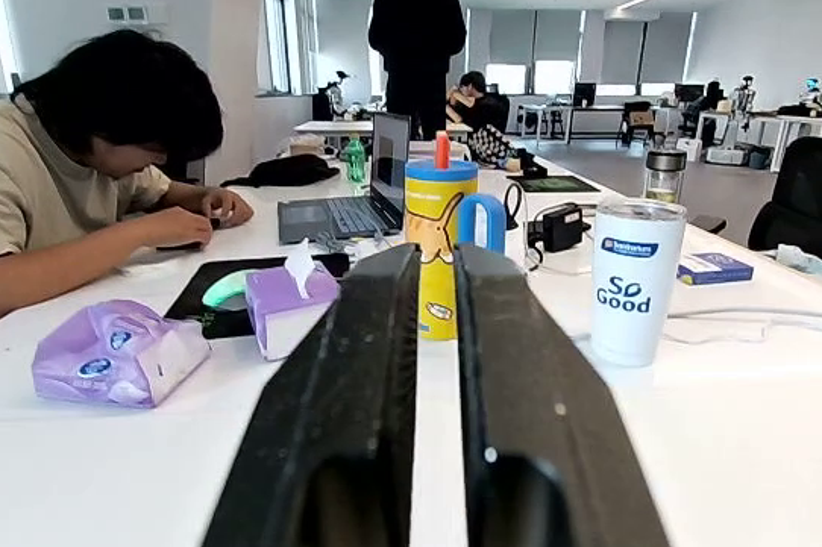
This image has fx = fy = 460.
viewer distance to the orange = not in the image
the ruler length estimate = can't see any ruler
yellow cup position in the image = (436, 215)
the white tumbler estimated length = 181 mm
